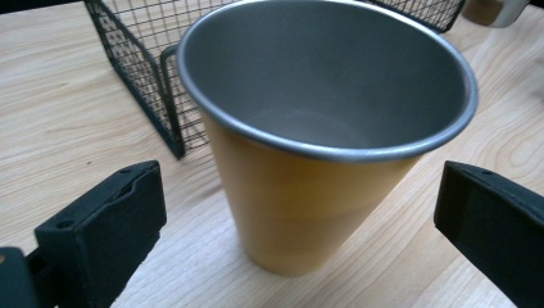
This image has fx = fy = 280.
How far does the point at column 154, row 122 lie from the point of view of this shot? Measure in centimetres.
21.4 centimetres
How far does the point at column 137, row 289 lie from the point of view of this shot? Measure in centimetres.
14.0 centimetres
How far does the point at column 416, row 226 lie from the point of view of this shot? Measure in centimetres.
17.3 centimetres
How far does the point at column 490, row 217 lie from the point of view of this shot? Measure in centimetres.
6.8 centimetres
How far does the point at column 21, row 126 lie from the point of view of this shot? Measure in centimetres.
20.7 centimetres
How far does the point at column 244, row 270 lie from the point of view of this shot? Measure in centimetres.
15.0 centimetres
